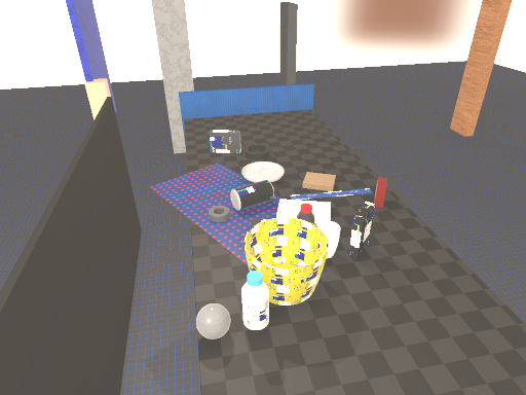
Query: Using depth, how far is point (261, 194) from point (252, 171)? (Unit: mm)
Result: 240 mm.
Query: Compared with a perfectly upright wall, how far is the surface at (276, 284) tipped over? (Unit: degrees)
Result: 9 deg.
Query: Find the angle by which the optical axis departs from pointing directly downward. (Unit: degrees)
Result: 59 deg.
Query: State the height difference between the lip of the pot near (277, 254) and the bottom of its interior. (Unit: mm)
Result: 118 mm.
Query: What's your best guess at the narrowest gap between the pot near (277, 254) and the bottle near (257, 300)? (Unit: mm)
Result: 11 mm.
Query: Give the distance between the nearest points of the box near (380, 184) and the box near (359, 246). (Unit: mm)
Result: 190 mm.
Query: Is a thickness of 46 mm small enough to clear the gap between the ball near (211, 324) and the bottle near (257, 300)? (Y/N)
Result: N.
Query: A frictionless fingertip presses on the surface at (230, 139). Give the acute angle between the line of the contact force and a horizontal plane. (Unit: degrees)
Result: 0 deg.
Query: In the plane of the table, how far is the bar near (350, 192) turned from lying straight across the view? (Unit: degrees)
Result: 8 deg.
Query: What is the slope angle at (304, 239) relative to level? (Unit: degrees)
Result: 81 deg.
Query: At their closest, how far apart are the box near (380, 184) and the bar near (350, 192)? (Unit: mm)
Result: 27 mm.
